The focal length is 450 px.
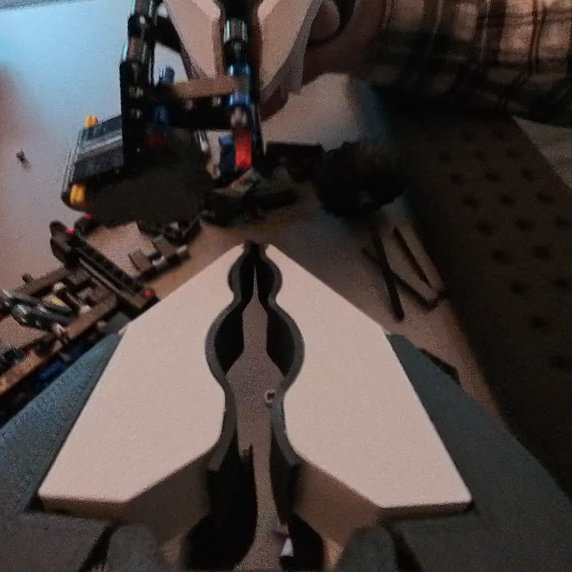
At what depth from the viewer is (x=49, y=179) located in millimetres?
338

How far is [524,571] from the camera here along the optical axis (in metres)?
0.06

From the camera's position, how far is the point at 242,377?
0.24m

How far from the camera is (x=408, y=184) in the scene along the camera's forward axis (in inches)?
11.98

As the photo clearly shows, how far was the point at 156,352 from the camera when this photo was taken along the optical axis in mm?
88

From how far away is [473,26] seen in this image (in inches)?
11.85

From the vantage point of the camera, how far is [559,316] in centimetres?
23.4
